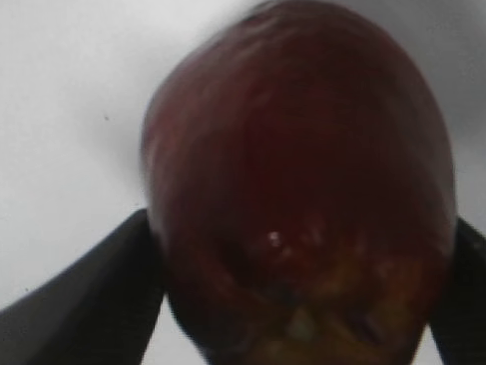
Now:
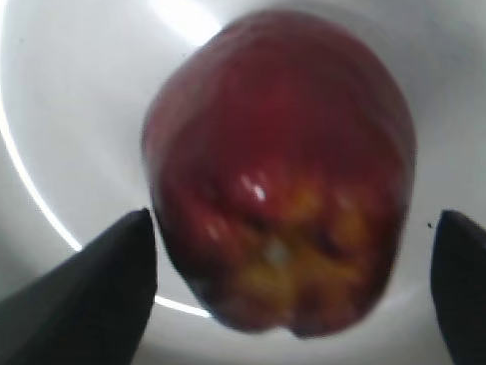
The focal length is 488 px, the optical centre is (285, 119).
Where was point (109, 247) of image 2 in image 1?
on the gripper
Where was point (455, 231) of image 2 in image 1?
on the gripper
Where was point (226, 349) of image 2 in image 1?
out of view
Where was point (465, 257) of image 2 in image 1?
on the gripper
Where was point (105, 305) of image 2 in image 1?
on the gripper
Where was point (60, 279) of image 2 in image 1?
on the gripper
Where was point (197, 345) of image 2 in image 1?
out of view
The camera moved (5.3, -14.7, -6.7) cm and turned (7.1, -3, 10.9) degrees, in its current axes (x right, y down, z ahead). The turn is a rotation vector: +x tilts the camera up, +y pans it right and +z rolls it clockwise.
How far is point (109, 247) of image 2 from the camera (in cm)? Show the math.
Same point in image 1: it moves with the camera, so can't triangulate
Depth by eye ≈ 9.6 cm
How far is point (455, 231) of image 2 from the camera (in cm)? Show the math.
Same point in image 1: it moves with the camera, so can't triangulate
Depth by eye ≈ 10.7 cm
